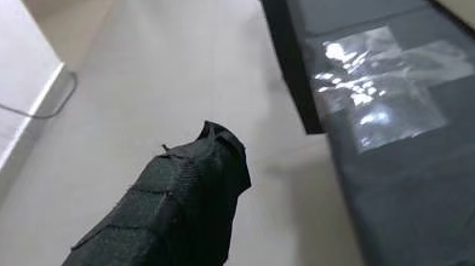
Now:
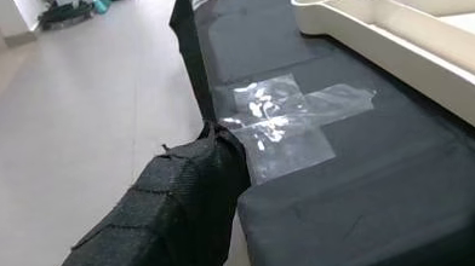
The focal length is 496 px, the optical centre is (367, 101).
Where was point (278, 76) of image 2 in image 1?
[372, 29]
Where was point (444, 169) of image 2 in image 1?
out of view
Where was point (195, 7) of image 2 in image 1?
out of view
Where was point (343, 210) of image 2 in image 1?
[462, 190]
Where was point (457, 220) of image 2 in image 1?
out of view
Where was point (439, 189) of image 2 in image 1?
out of view
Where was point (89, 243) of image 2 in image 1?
on the gripper
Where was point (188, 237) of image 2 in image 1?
on the gripper
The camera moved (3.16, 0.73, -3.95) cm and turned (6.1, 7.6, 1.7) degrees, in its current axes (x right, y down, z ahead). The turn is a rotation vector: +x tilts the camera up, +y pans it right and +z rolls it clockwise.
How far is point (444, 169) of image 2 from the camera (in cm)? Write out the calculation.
In image 1: out of view, so can't triangulate
Depth ≈ 31.4 cm
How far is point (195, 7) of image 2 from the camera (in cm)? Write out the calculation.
In image 1: out of view, so can't triangulate
Depth ≈ 73.3 cm
